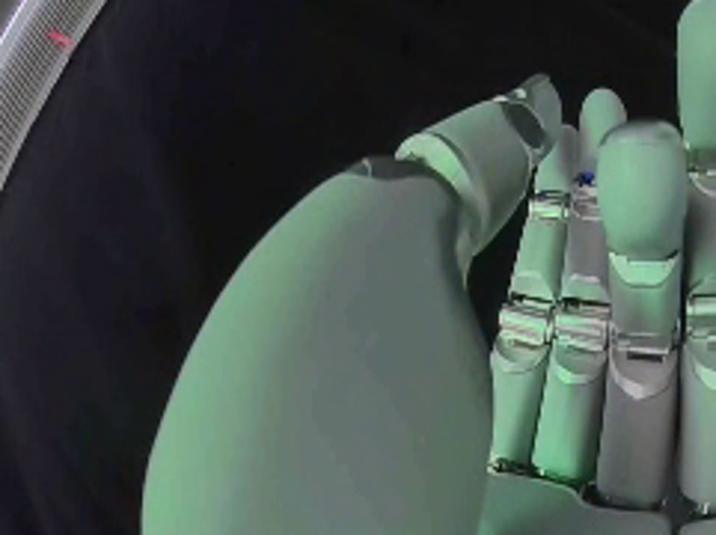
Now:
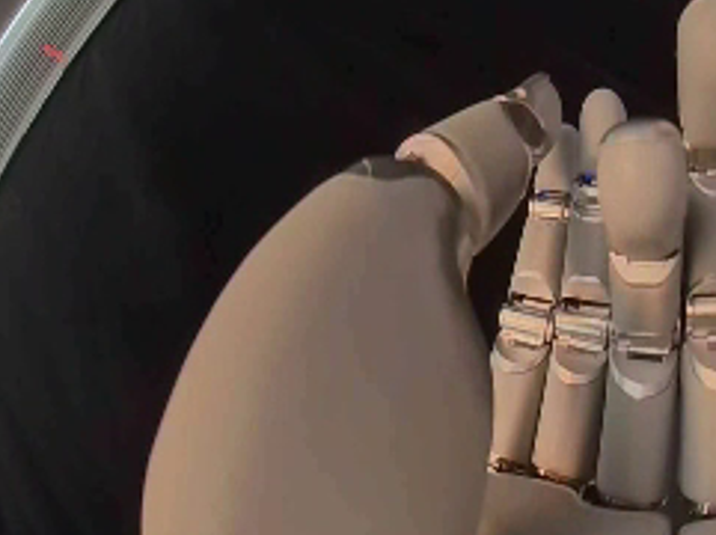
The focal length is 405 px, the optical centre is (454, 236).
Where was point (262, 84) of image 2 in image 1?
[272, 49]
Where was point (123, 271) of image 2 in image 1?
[138, 246]
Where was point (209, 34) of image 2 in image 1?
[215, 4]
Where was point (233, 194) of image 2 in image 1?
[246, 160]
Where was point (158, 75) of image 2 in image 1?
[166, 50]
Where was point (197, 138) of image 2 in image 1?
[208, 107]
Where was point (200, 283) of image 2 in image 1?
[216, 251]
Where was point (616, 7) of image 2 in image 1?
out of view
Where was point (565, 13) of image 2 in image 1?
out of view
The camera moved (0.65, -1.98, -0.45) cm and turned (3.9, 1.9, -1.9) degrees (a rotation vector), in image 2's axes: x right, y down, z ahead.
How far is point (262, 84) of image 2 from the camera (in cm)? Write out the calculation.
Match in image 1: (272, 49)
Lens distortion: too large to triangulate
Depth ≈ 82.7 cm
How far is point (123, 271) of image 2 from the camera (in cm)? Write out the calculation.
Match in image 1: (138, 246)
Lens distortion: too large to triangulate
Depth ≈ 72.6 cm
